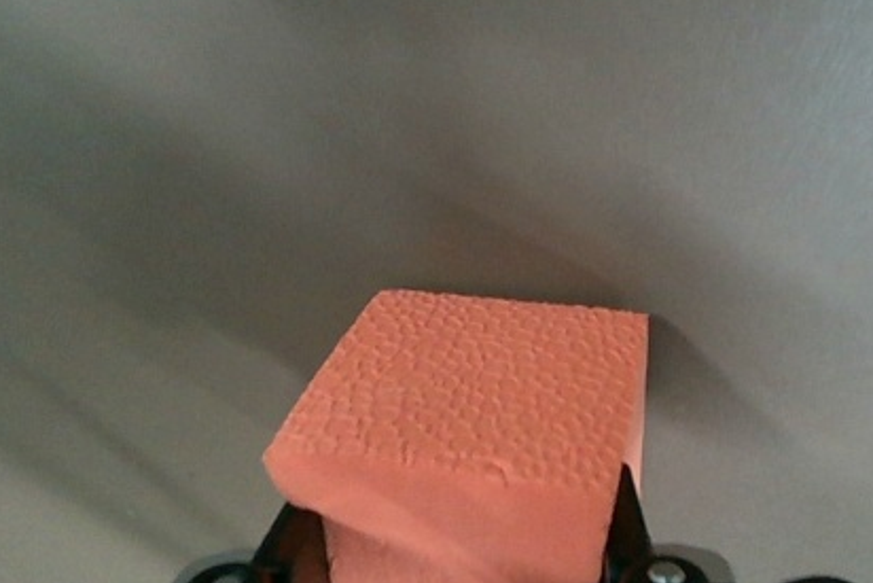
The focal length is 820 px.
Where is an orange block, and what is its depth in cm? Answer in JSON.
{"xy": [458, 442], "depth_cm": 13.6}
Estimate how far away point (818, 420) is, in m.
0.172
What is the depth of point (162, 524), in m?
0.218
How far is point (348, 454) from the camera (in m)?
0.133
